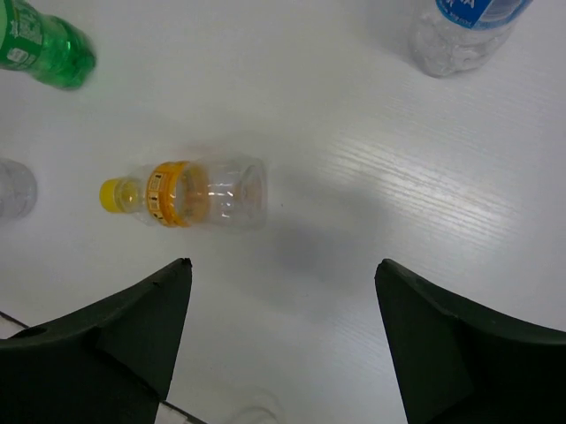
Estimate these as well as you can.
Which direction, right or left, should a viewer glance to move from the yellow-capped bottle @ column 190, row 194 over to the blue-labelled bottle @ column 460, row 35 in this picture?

right

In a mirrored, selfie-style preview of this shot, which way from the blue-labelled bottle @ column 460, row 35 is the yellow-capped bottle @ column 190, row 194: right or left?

right

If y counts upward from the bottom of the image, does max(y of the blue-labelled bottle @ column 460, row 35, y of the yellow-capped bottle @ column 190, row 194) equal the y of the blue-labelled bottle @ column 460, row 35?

yes

